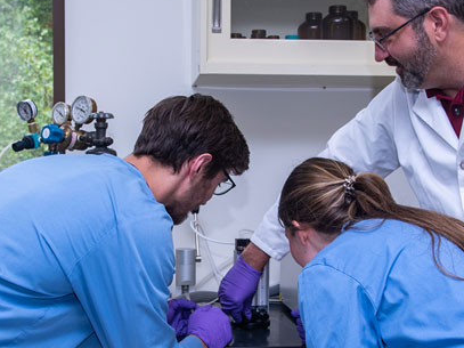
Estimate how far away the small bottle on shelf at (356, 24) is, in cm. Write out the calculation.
Edge pixels: (354, 10), (360, 40)
True size ≈ 8.6 cm
Apparent size = sqrt((360 - 354)^2 + (40 - 10)^2) = 31 px
Focal length ≈ 650 px
Distance = focal length * true size / apparent size = 650 * 8.6 / 31 = 180.3 cm
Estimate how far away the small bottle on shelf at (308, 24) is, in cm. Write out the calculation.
Edge pixels: (309, 11), (309, 39)
True size ≈ 7.8 cm
Apparent size = 39 - 11 = 28 px
Distance = focal length * true size / apparent size = 650 * 7.8 / 28 = 181.1 cm
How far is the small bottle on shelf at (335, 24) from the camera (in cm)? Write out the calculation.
Edge pixels: (337, 4), (337, 40)
True size ≈ 9.9 cm
Apparent size = 40 - 4 = 36 px
Distance = focal length * true size / apparent size = 650 * 9.9 / 36 = 178.8 cm
